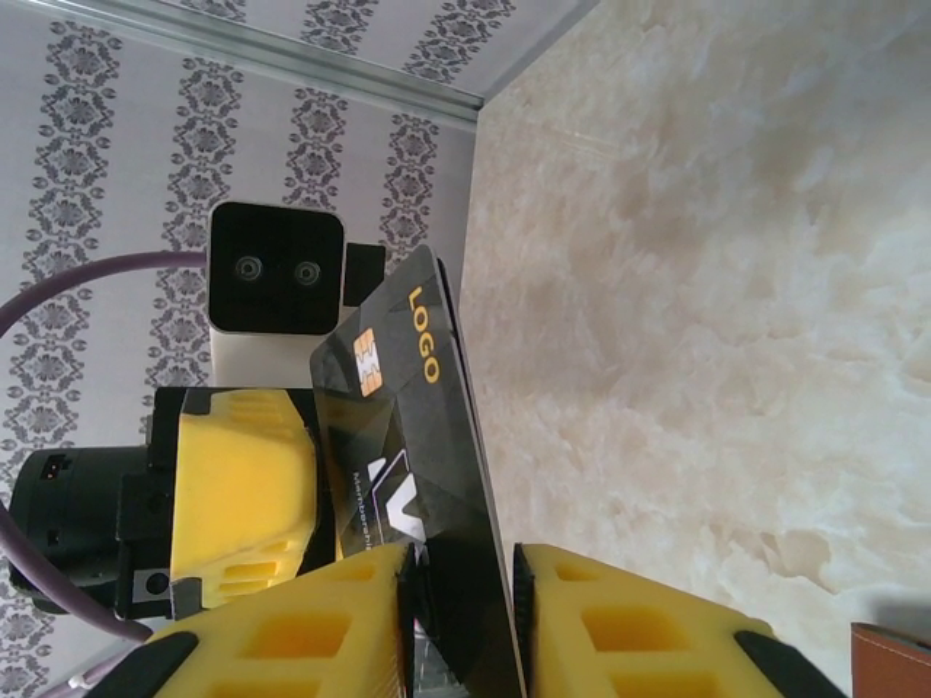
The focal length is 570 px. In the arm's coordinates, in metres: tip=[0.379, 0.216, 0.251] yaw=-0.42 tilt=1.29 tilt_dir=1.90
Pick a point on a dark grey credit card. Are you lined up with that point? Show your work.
Dark grey credit card: pixel (396, 410)
Where the gripper would land, going straight down: (469, 571)
Offset right in the picture ≈ -0.003 m
Offset up in the picture ≈ 0.026 m
Picture right, in the arm's axes = (cos(yaw), sin(yaw)) = (cos(-0.42), sin(-0.42)) = (0.913, -0.408)
Picture up, in the arm's axes = (-sin(yaw), cos(yaw)) = (0.408, 0.913)
Move = offset right * picture right + offset up * picture up = -0.003 * (0.913, -0.408) + 0.026 * (0.408, 0.913) = (0.008, 0.025) m
Target = tip + move = (0.379, 0.216) + (0.008, 0.025) = (0.387, 0.241) m
Distance to move = sqrt(0.008^2 + 0.025^2) = 0.026 m
Lined up (within 0.02 m)? 0.026 >= 0.02, so no
